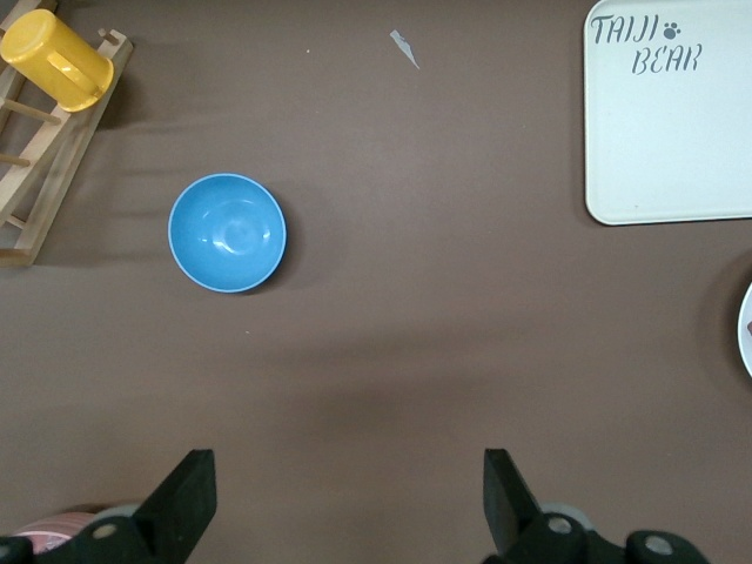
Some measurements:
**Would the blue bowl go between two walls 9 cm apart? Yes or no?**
no

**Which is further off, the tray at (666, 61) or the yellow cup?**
the tray

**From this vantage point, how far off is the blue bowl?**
around 54.9 cm

